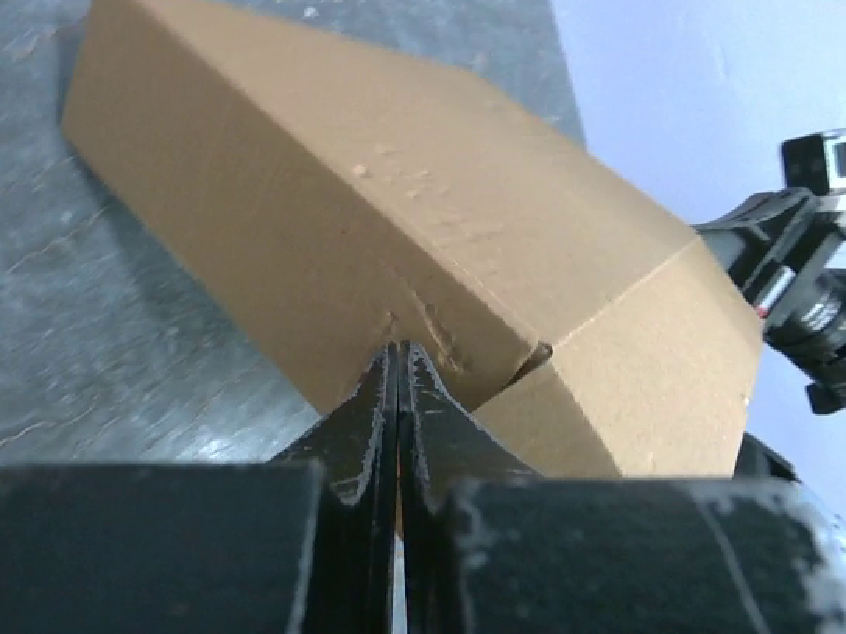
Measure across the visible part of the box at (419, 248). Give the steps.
True span ≈ 30.3 cm
Endpoints: (81, 155), (761, 342)
Apparent span = sqrt((761 - 81)^2 + (342 - 155)^2) = 705 px
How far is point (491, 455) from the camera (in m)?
0.081
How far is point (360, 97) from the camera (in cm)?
21.8
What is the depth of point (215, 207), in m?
0.183
